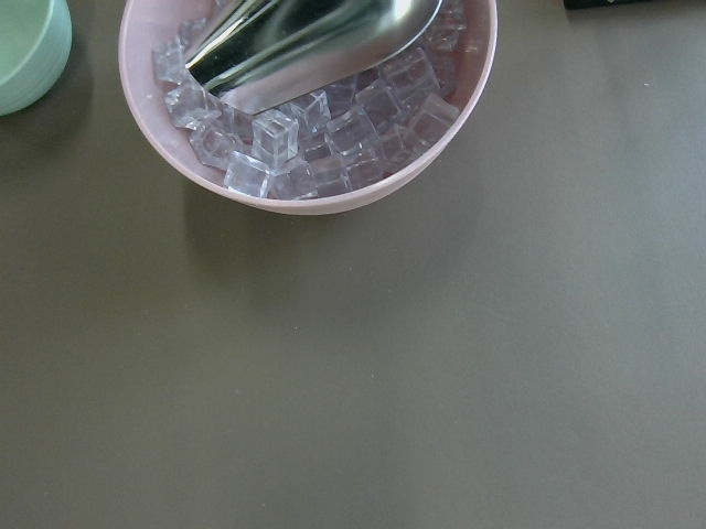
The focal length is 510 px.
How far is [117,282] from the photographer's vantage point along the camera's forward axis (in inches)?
13.66

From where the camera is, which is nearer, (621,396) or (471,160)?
(621,396)

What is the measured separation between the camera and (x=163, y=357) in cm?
33.4

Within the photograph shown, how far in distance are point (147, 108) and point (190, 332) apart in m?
0.14

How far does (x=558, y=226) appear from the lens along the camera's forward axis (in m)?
0.33

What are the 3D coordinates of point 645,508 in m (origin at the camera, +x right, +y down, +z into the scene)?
(0.167, 0.141, 0.291)

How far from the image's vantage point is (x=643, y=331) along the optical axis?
31.2 cm

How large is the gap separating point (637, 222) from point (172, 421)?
12.69 inches

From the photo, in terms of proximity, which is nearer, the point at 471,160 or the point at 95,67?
the point at 471,160

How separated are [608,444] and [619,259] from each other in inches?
4.45

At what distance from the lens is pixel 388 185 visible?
0.25m

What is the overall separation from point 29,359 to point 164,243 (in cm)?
11.8

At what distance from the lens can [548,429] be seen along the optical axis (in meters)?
0.30

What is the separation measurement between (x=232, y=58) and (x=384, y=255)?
0.487 ft

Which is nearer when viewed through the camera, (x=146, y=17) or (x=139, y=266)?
(x=146, y=17)

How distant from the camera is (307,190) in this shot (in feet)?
0.96

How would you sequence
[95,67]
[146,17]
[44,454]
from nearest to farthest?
[146,17], [44,454], [95,67]

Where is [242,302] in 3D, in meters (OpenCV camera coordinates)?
(-0.074, 0.026, 0.337)

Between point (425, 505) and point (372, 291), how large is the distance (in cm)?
13.2

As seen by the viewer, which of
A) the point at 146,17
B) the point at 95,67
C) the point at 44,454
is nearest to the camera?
the point at 146,17

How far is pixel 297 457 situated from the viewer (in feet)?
1.03

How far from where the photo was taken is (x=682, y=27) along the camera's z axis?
0.35 meters

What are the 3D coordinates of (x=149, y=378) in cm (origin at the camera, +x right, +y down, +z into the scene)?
(-13.3, 7.5, 33.1)
